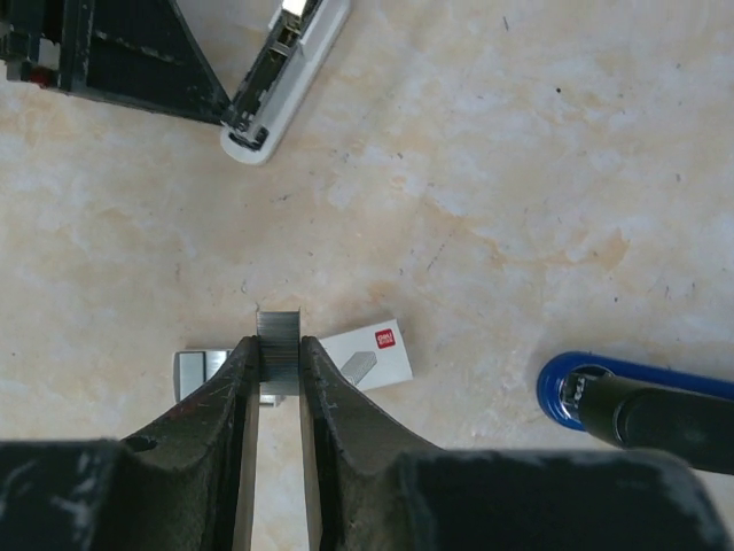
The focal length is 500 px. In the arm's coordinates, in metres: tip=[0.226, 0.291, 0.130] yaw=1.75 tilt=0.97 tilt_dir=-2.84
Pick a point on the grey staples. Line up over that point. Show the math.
Grey staples: at (279, 331)
Where the gripper would land: (280, 347)
Error right in the picture: about 0.001 m
Error up in the picture: about 0.005 m
Picture right, in the arm's axes = (cos(yaw), sin(yaw)) = (cos(1.75), sin(1.75)) = (-0.178, 0.984)
Picture up, in the arm's axes = (-sin(yaw), cos(yaw)) = (-0.984, -0.178)
Move = error right * picture right + error up * picture up = 0.001 * (-0.178, 0.984) + 0.005 * (-0.984, -0.178) = (-0.005, 0.000) m
New position = tip + move = (0.226, 0.291) + (-0.005, 0.000) = (0.221, 0.291) m
Length of the move = sqrt((-0.005)^2 + 0.000^2) = 0.005 m
Already lined up (within 0.02 m)? 0.005 < 0.02, so yes
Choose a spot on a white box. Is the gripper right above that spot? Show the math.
White box: at (369, 354)
Where the gripper would land: (280, 347)
Error right in the picture: about 0.025 m
Error up in the picture: about -0.008 m
Picture right, in the arm's axes = (cos(yaw), sin(yaw)) = (cos(1.75), sin(1.75)) = (-0.178, 0.984)
Picture up, in the arm's axes = (-sin(yaw), cos(yaw)) = (-0.984, -0.178)
Move = error right * picture right + error up * picture up = 0.025 * (-0.178, 0.984) + (-0.008) * (-0.984, -0.178) = (0.003, 0.026) m
New position = tip + move = (0.226, 0.291) + (0.003, 0.026) = (0.229, 0.317) m
Length of the move = sqrt(0.003^2 + 0.026^2) = 0.026 m
Lined up (within 0.02 m)? 0.026 >= 0.02, so no
